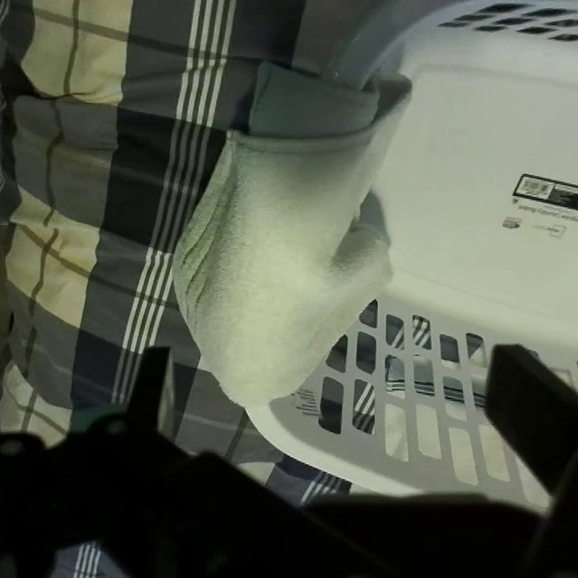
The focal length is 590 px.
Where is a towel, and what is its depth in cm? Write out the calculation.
Pixel: (282, 267)
Edge pixels: (267, 401), (303, 75)
Size in the image = √((303 − 267)² + (401 − 75)²) = 328 px
True size ≈ 23.4 cm
Distance from the camera = focal length × true size / size in the image = 590 × 23.4 / 328 = 42.1 cm
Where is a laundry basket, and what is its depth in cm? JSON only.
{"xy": [553, 189], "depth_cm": 57.9}
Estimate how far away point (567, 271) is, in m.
0.62
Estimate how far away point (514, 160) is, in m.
0.57
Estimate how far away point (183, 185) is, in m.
0.62
